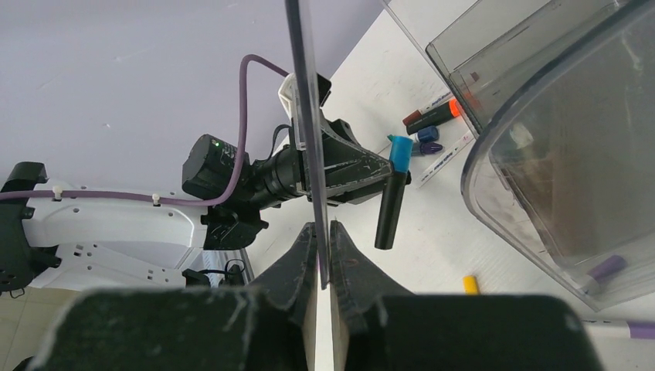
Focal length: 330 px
farther from camera: point (94, 267) than point (385, 108)?
A: Yes
B: No
Answer: B
i need the depth for point (182, 207)
A: 4189 millimeters
B: 1913 millimeters
C: 873 millimeters
D: 399 millimeters
Answer: D
What is the distance between the camera and point (419, 177)?
A: 476 millimeters
B: 276 millimeters
Answer: A
What is the depth value of point (631, 315)?
A: 1452 millimeters
B: 278 millimeters
C: 837 millimeters
D: 482 millimeters
Answer: B
What depth does the camera see point (120, 325) at?
A: 49 millimeters
B: 31 millimeters
Answer: B
Tell me how far into the scene point (359, 172) sits, measured from the camera.
A: 138 millimeters
B: 210 millimeters
C: 320 millimeters
D: 91 millimeters
Answer: C
